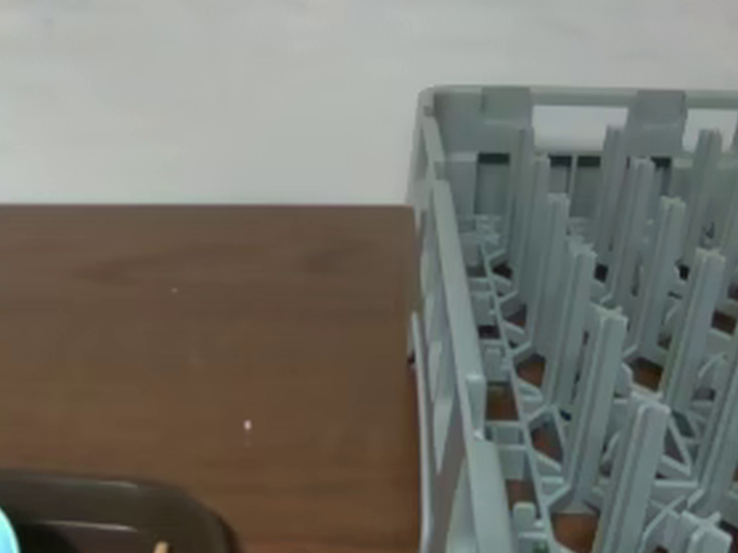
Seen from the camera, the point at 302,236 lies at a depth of 575 mm.
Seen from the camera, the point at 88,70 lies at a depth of 573 mm.
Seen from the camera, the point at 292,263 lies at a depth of 539 mm.
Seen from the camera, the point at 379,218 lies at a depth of 605 mm.
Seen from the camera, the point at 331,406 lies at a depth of 409 mm.
